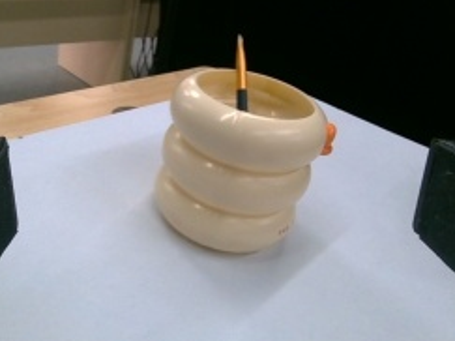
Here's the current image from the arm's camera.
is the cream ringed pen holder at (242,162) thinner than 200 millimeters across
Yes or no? yes
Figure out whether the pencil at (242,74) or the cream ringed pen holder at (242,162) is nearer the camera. When the cream ringed pen holder at (242,162) and the pencil at (242,74) are compared by distance to the camera, the closer is the cream ringed pen holder.
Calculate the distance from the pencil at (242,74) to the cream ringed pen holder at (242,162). The real-world distance between the pencil at (242,74) and the cream ringed pen holder at (242,162) is approximately 8.3 centimeters.
